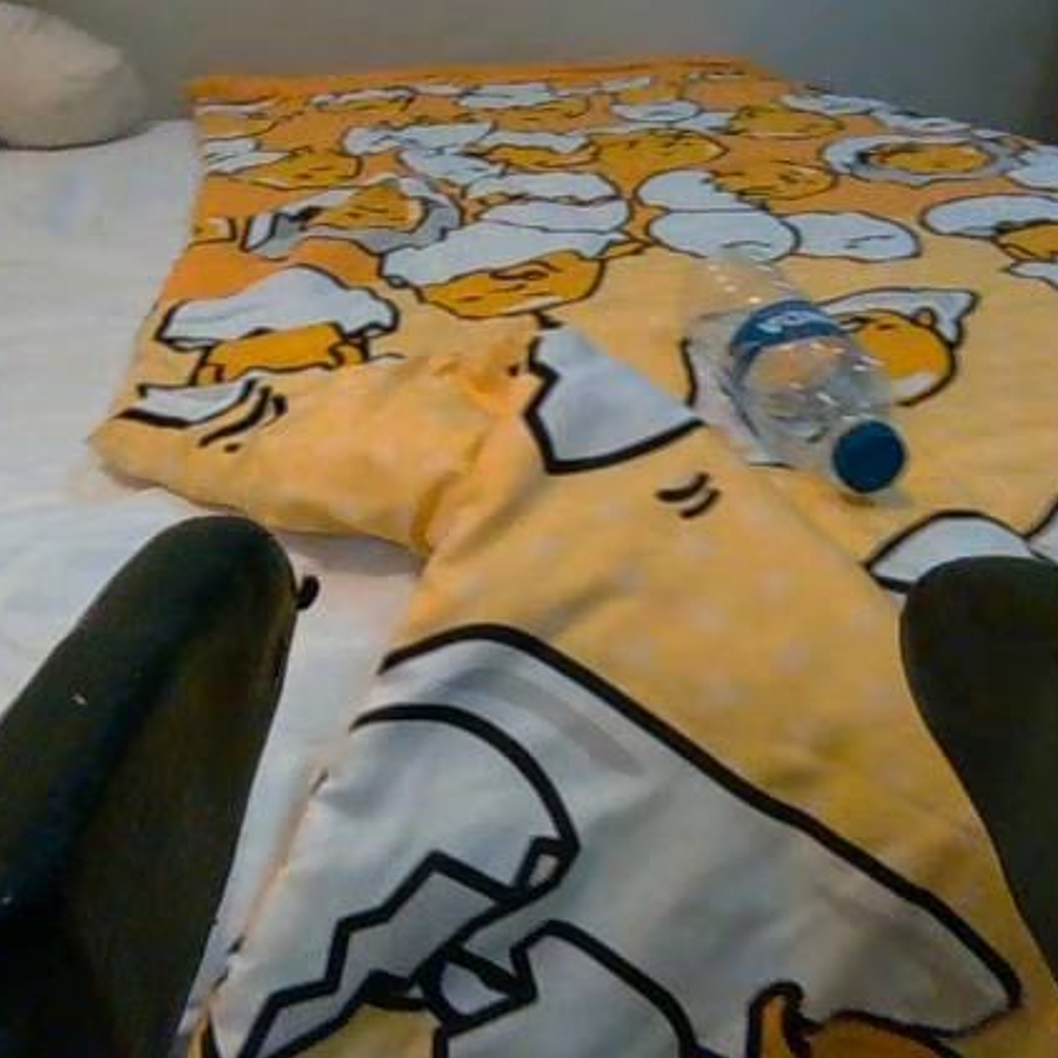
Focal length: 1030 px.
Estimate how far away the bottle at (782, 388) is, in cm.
46.2
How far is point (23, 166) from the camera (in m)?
1.081
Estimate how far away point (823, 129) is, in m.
1.061
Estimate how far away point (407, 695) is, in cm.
32.9
